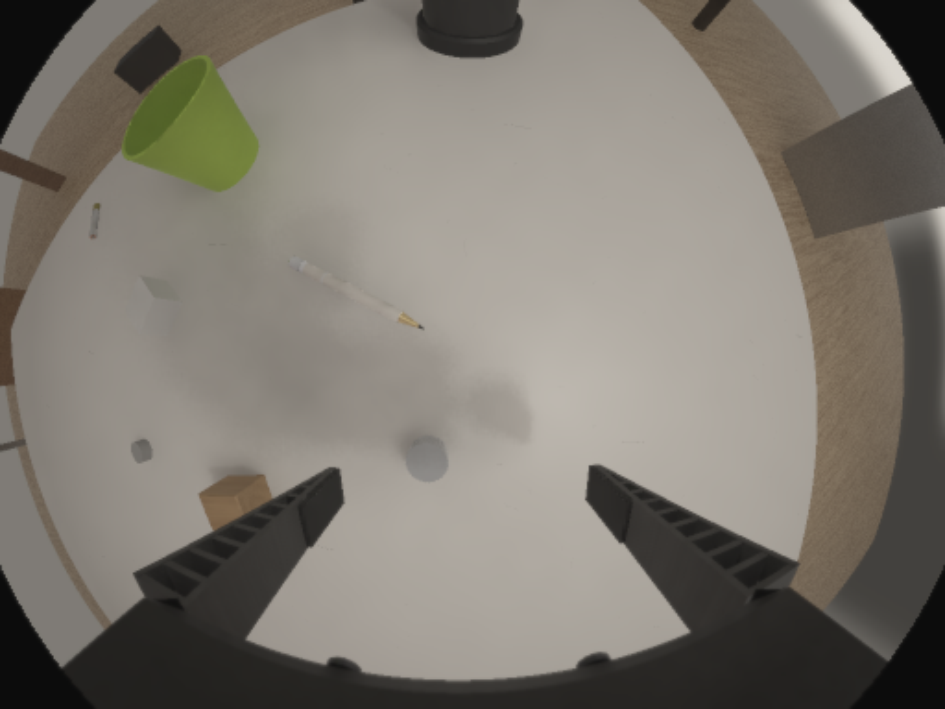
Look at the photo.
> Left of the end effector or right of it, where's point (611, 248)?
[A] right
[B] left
A
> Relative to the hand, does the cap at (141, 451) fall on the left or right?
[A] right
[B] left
B
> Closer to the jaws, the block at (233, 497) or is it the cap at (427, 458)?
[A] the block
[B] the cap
B
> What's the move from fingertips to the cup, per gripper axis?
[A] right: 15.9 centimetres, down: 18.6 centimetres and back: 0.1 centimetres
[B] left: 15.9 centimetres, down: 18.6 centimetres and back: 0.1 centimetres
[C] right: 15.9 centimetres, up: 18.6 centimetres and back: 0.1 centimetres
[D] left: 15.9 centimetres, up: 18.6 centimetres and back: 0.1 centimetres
D
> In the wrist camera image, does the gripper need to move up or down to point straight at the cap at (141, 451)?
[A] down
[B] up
A
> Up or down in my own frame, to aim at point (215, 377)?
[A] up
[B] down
A
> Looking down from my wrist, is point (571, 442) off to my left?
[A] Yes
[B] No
B
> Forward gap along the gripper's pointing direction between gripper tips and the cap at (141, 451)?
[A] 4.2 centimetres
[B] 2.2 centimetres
A
